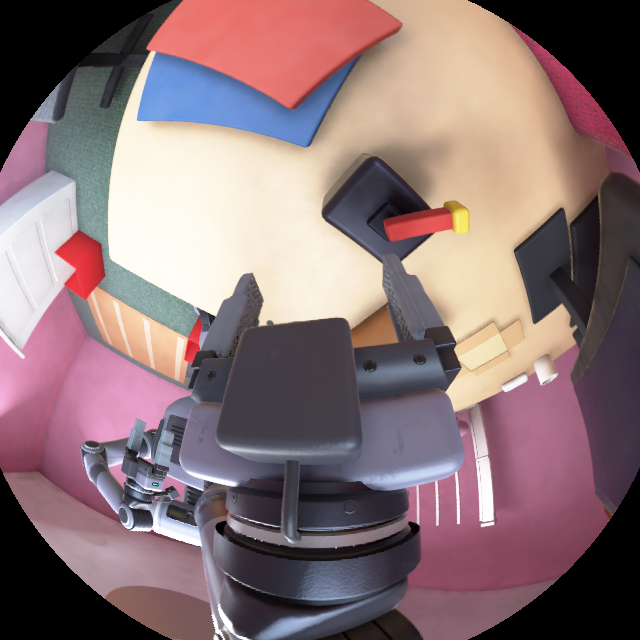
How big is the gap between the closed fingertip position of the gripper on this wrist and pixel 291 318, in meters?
0.23

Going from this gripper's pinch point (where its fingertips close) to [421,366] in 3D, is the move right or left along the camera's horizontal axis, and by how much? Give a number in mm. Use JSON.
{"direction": "right", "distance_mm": 35}

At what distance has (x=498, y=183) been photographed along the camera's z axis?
0.532 feet

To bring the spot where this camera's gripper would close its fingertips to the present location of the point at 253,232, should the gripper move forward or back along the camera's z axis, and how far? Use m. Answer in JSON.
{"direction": "forward", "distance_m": 0.098}

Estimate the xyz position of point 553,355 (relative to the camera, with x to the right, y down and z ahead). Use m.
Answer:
(0.922, 0.140, 0.461)

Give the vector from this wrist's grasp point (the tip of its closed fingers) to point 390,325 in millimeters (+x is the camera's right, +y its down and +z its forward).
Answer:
(105, 40, 146)

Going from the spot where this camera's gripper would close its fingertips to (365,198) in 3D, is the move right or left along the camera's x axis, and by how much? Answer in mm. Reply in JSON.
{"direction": "right", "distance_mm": 40}

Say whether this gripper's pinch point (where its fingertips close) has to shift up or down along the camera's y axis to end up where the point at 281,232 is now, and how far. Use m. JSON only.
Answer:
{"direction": "up", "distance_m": 0.081}

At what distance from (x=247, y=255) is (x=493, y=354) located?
2.047 ft

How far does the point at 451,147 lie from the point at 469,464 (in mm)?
2554

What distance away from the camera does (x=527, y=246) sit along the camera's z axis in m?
0.20

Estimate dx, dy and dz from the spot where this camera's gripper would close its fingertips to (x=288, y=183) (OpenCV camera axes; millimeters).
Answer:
(-35, -123, 50)

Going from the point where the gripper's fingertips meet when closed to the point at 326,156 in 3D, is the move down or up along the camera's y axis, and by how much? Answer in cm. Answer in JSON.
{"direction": "up", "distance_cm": 14.3}

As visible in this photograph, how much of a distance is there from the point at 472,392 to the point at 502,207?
72.1 centimetres

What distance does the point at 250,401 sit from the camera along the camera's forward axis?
0.138ft

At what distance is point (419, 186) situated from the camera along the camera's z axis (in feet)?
0.63

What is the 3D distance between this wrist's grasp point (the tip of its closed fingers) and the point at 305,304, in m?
0.19

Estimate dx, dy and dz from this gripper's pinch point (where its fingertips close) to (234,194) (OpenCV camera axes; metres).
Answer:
(-0.103, -0.121, 0.057)

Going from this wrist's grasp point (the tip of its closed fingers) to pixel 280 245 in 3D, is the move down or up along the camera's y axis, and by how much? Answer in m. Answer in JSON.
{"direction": "up", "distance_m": 0.068}

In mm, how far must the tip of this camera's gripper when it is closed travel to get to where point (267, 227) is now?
143
